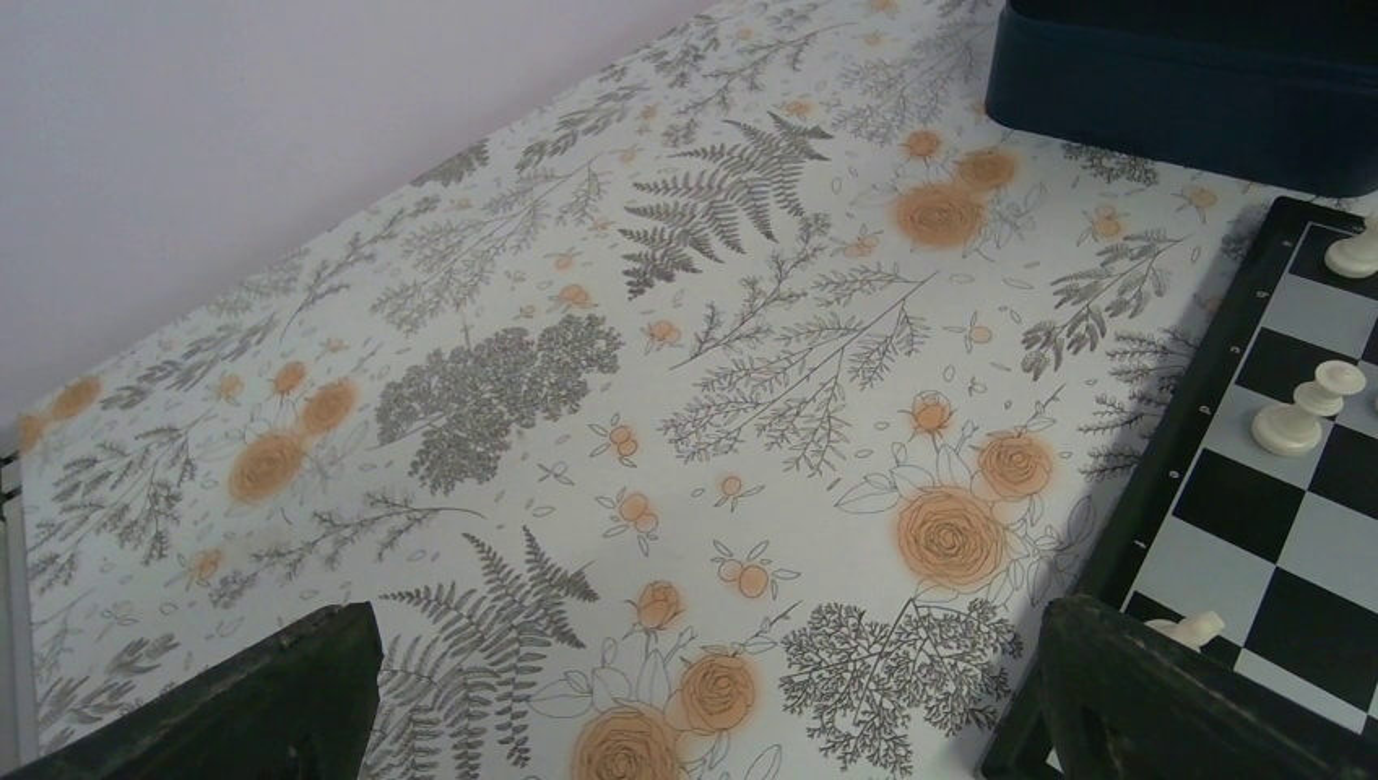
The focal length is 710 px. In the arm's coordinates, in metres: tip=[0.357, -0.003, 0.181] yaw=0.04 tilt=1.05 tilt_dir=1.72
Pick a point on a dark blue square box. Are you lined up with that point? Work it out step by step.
Dark blue square box: at (1187, 80)
Where the gripper would land if lowered straight down: (802, 778)
Gap right in the picture ≈ 0.199 m
Gap up in the picture ≈ 0.268 m
Picture right, in the arm's axes = (cos(yaw), sin(yaw)) = (cos(0.04), sin(0.04)) = (0.999, 0.040)
Picture up, in the arm's axes = (-sin(yaw), cos(yaw)) = (-0.040, 0.999)
Move = gap right × picture right + gap up × picture up = 0.199 × (0.999, 0.040) + 0.268 × (-0.040, 0.999) = (0.188, 0.276) m
Goal = tip + move = (0.357, -0.003) + (0.188, 0.276) = (0.545, 0.273) m
Length of the move = √(0.188² + 0.276²) = 0.334 m
Lined up (within 0.02 m)? 0.334 ≥ 0.02, so no
